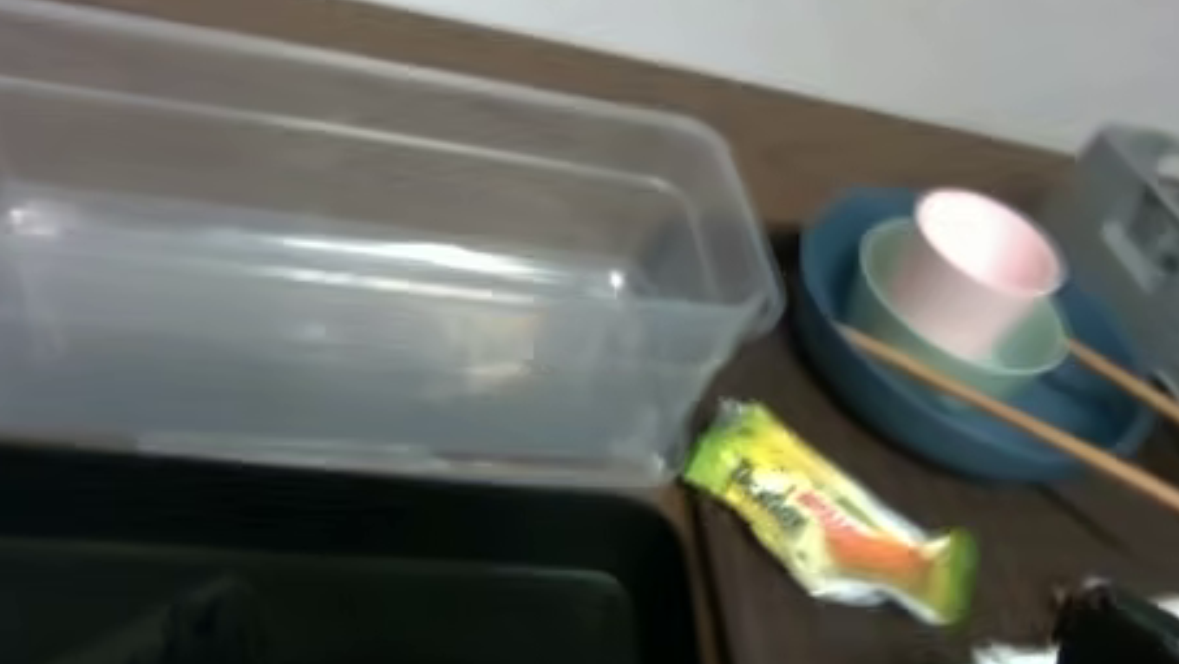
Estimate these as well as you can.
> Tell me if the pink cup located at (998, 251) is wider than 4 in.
no
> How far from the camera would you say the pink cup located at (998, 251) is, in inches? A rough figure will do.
Approximately 17 in.
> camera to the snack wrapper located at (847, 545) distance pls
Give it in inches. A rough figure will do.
15 in.
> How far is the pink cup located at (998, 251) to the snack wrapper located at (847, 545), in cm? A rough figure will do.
That's roughly 18 cm.
